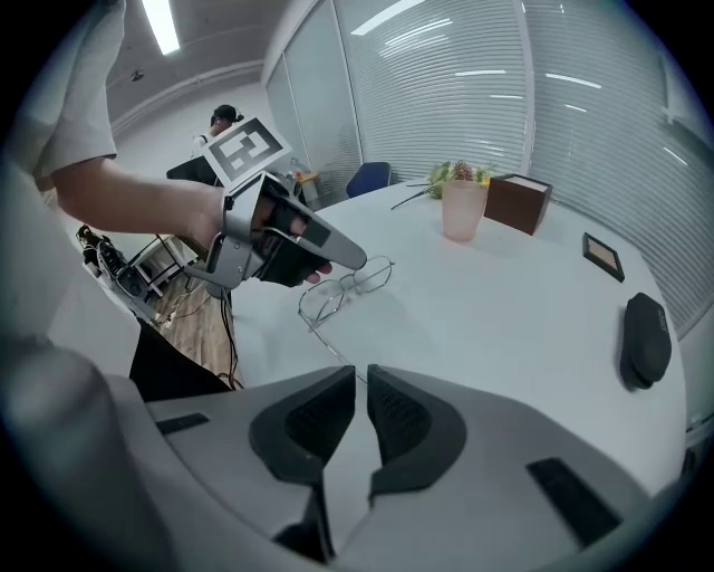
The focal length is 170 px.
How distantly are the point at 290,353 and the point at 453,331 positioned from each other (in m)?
0.18

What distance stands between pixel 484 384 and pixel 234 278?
0.810 ft

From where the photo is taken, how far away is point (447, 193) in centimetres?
24.6

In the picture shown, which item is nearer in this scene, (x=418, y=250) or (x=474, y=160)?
(x=418, y=250)

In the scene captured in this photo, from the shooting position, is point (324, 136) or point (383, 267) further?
point (324, 136)

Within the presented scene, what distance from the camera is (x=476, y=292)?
19.4 centimetres

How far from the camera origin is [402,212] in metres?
0.41

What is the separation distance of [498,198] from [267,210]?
1.457 ft

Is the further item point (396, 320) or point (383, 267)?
point (383, 267)

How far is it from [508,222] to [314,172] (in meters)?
2.27

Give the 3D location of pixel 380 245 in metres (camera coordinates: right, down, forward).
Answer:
(0.036, -0.073, 0.311)

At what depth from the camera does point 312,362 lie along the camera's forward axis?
0.16 m

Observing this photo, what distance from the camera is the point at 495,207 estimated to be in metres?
0.31

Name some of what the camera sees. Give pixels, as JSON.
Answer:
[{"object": "glasses", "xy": [349, 279]}]

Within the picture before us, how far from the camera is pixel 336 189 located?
172.3 cm

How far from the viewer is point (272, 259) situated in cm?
17.0

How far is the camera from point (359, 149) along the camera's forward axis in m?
1.11

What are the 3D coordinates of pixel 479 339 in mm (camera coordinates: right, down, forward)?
(121, 57, 150)
